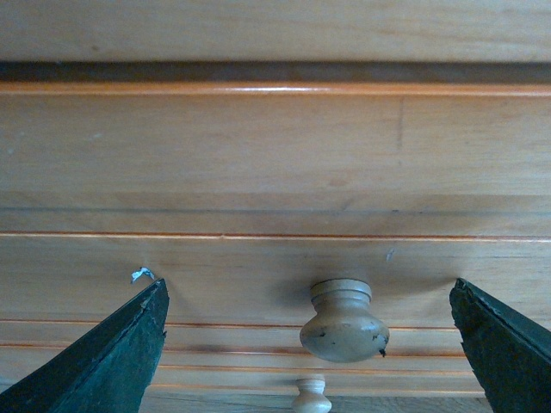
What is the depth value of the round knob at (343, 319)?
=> Roughly 9.1 centimeters
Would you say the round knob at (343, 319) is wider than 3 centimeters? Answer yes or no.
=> No
